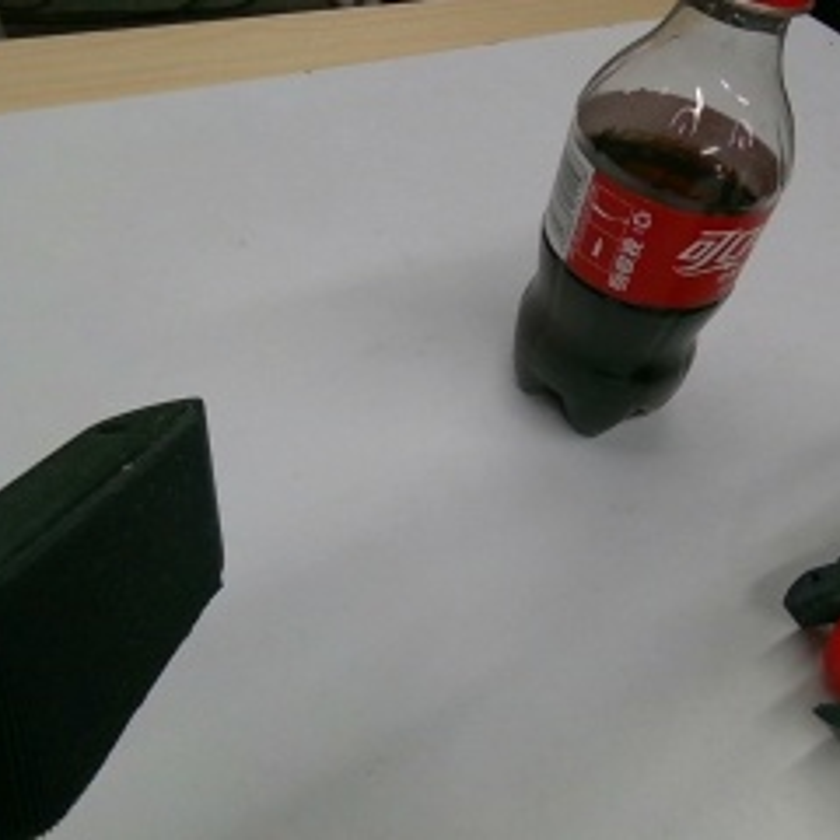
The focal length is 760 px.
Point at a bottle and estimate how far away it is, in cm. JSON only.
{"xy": [677, 159], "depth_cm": 18.8}
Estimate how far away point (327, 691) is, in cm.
19.7
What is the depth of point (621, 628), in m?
0.224
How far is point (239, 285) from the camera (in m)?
0.279
